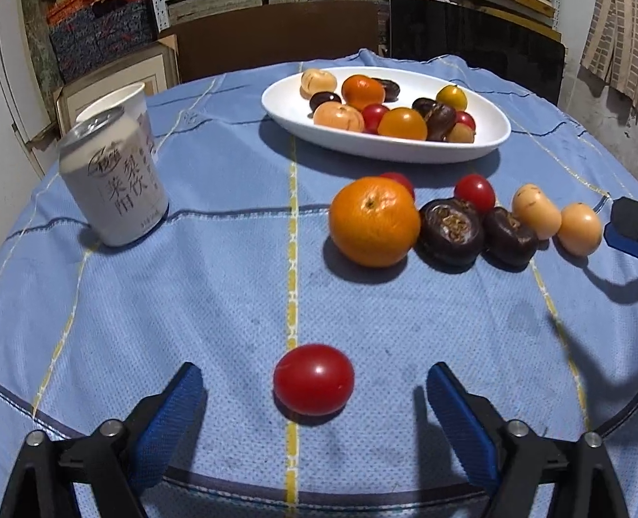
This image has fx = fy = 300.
Prompt: Distance from camera: which is greater, the spot at (367,373) or the spot at (135,213)?
Response: the spot at (135,213)

Prompt: Distance from camera: which is greater, the spot at (259,441) or the spot at (71,211)?
Response: the spot at (71,211)

Prompt: Distance from camera: which is greater, the spot at (393,155) or the spot at (512,317)?
Response: the spot at (393,155)

Prompt: What's the z-distance of the spot at (219,47) from the camera, in centimetres? Round it. Don't use digits.
Response: ninety-five centimetres

